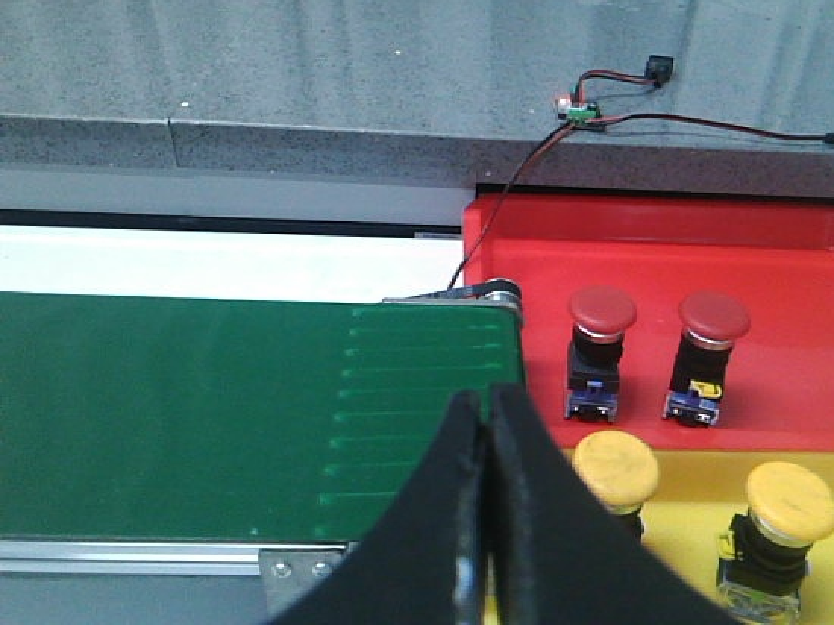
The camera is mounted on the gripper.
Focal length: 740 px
Q1. In the real world, how wide is the red button @ (713, 314)?
A1. about 3.6 centimetres

Q2. please estimate depth for the red button @ (713, 314)
A2. about 41.1 centimetres

